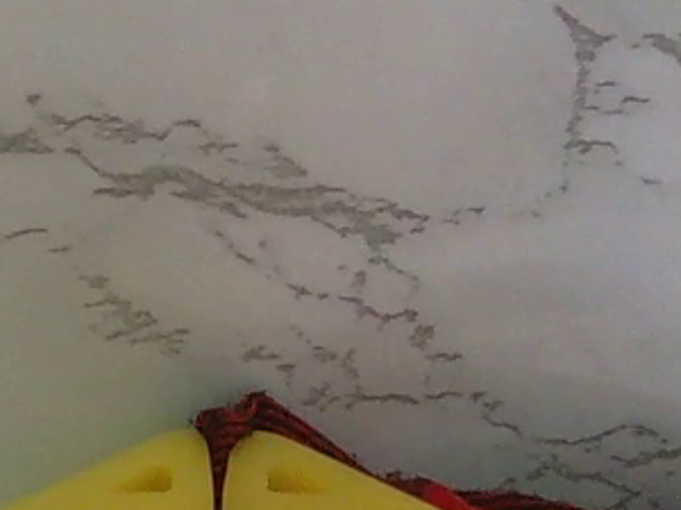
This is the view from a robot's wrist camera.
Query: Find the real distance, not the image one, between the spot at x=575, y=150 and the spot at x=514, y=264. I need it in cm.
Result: About 1.4 centimetres
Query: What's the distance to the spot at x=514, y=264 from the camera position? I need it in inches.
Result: About 4.0 inches
